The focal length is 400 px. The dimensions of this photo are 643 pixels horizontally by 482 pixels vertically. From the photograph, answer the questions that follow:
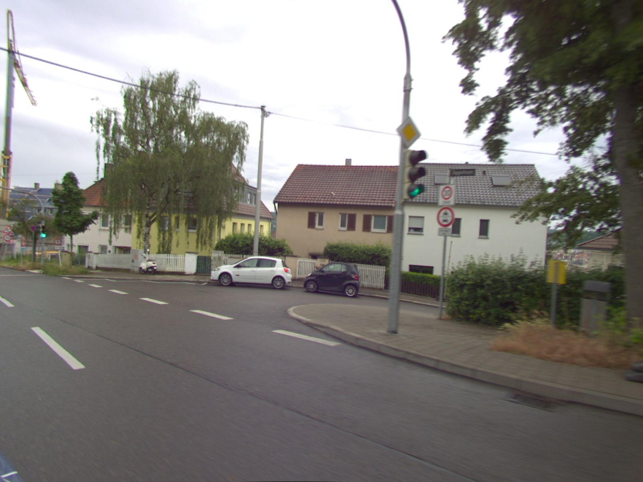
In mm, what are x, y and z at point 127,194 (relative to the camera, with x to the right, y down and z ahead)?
(-10732, -2527, 21578)

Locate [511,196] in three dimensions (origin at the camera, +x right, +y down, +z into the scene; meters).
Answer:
(10.76, -2.47, 23.55)

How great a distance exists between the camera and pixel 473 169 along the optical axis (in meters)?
11.2

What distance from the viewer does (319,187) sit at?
2713cm

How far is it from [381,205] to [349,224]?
7.61 ft

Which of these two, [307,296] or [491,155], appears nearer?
[491,155]

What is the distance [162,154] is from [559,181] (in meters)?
20.0

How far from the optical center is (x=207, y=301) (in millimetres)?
11110

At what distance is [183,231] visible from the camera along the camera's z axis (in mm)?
31660

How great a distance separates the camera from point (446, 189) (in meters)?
25.0

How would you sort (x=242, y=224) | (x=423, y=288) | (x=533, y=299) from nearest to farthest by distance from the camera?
(x=533, y=299) → (x=423, y=288) → (x=242, y=224)

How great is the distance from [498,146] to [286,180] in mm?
20875

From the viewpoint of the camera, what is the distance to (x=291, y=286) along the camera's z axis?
806 inches

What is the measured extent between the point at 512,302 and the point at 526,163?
2001 cm

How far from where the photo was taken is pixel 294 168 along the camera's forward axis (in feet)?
99.4

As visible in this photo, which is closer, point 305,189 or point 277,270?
point 277,270

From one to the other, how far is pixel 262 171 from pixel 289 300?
34.6ft

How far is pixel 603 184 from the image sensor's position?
11782 millimetres

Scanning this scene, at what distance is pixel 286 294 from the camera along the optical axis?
15.7 meters

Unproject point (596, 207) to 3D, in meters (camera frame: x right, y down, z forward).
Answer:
(7.02, -0.83, 10.78)

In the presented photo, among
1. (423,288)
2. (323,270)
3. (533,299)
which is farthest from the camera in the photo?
(423,288)

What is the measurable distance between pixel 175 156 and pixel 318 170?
35.5ft

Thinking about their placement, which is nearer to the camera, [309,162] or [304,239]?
[304,239]
